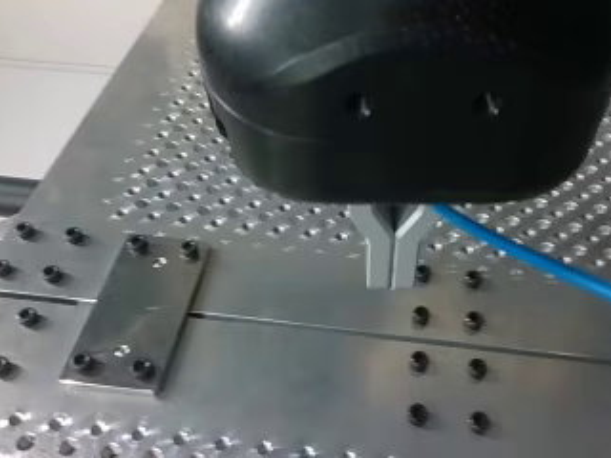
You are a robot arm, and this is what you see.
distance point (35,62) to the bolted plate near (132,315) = 1.60 meters
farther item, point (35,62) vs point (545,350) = Point (35,62)
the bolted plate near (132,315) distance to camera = 0.32 meters
